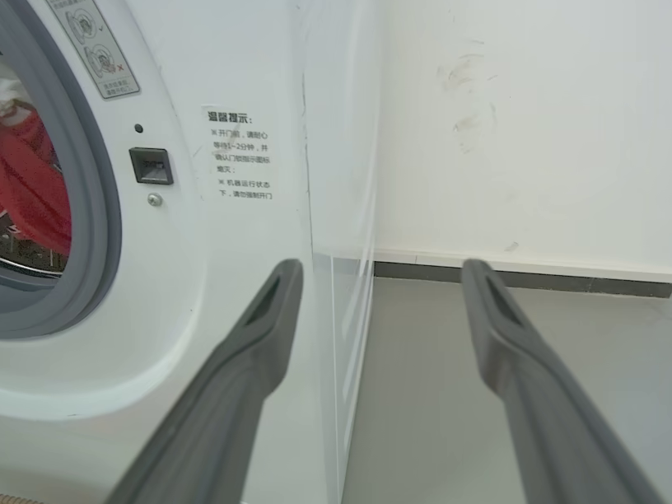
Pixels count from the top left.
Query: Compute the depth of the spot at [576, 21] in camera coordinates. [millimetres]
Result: The depth is 644 mm.
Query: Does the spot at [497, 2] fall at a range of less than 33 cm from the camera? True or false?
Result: false
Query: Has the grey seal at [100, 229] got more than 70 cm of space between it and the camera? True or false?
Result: false
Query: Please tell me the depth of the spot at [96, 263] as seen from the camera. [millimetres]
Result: Somewhere near 306 mm.
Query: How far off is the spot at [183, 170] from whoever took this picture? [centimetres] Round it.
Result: About 25 cm.
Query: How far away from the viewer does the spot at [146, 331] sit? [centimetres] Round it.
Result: Depth: 34 cm.
